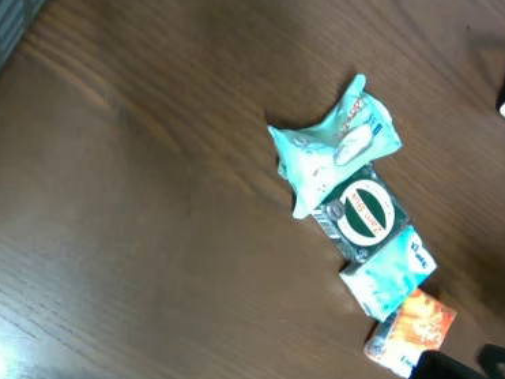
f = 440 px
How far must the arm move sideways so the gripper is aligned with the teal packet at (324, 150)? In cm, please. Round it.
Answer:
Right 10cm.
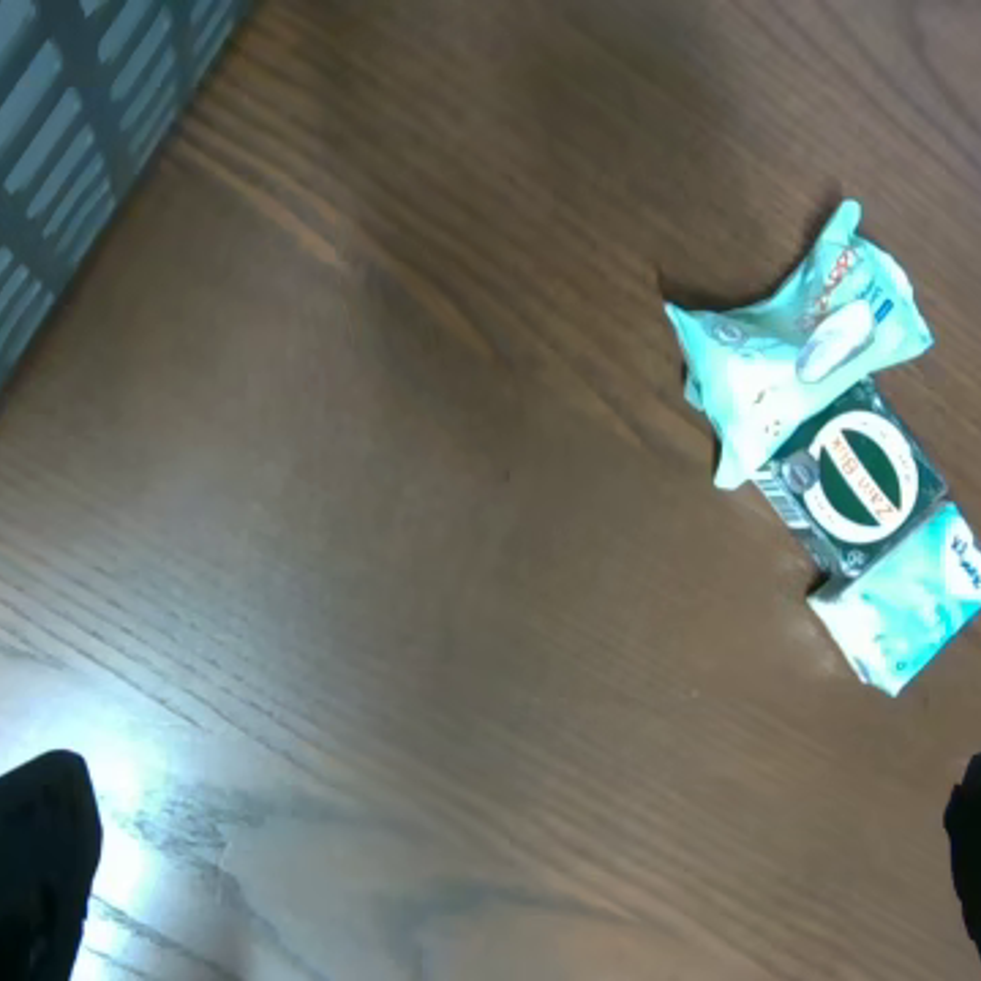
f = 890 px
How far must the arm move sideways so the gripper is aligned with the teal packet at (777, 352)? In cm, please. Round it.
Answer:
Right 10cm.
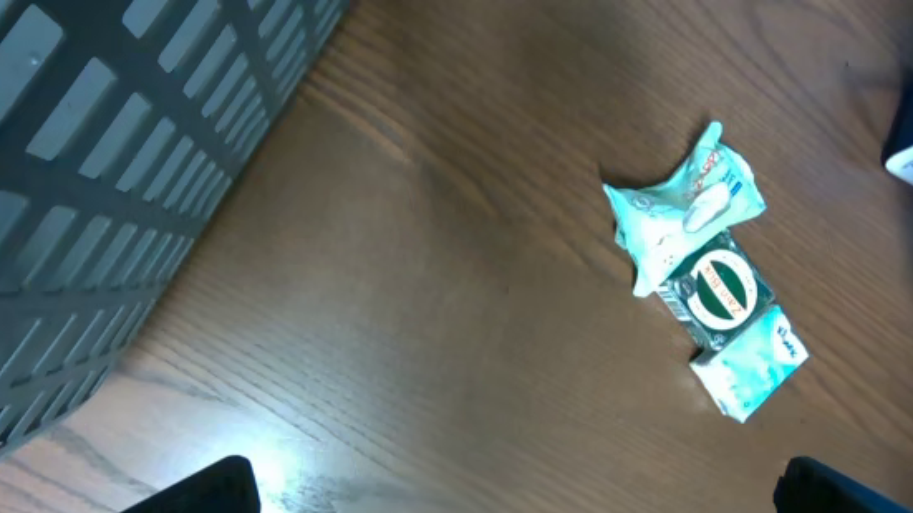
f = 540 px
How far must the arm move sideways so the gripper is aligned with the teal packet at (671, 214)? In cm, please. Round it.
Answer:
Right 10cm.
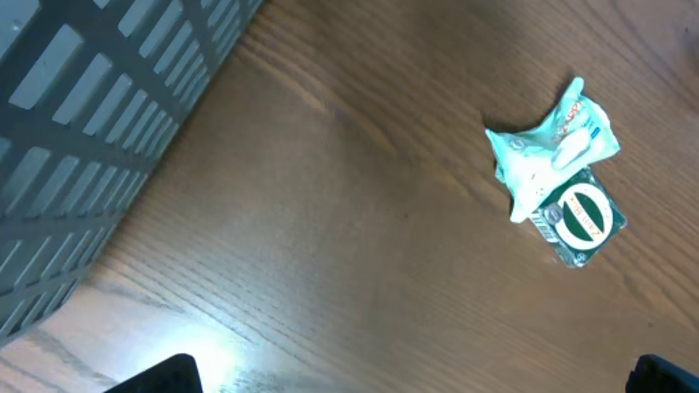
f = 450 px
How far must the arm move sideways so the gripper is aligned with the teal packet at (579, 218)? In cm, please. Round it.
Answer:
Right 14cm.
